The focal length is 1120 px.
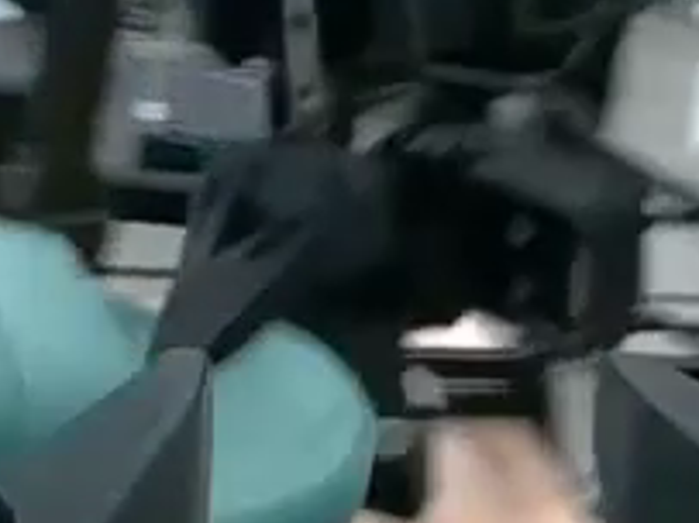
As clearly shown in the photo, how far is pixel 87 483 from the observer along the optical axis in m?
0.076

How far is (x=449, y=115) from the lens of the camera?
34.5cm

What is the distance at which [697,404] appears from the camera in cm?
9.3

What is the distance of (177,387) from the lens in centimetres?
9.6
